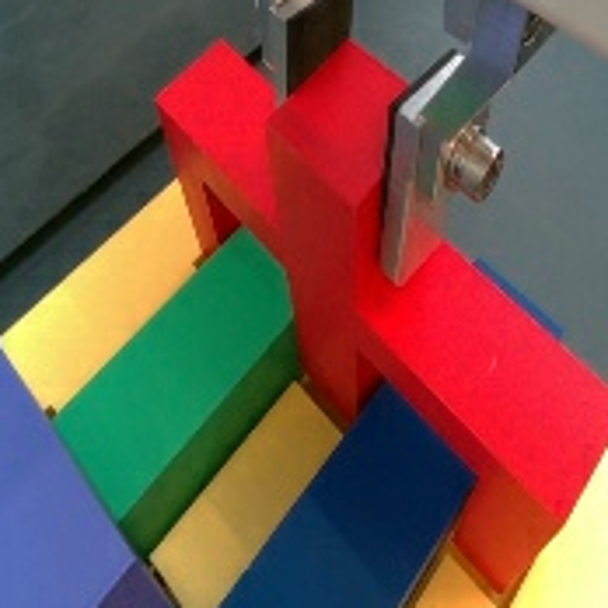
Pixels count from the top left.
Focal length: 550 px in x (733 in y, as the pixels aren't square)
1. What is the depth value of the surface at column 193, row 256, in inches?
9.5 inches.
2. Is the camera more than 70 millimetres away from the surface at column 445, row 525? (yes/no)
Yes.
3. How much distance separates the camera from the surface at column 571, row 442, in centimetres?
12.6 centimetres.
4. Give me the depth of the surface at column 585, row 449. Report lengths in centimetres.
12.5 centimetres.
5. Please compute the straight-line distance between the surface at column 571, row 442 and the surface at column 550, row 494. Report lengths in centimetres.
1.1 centimetres.
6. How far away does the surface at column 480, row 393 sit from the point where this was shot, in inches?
5.2 inches.
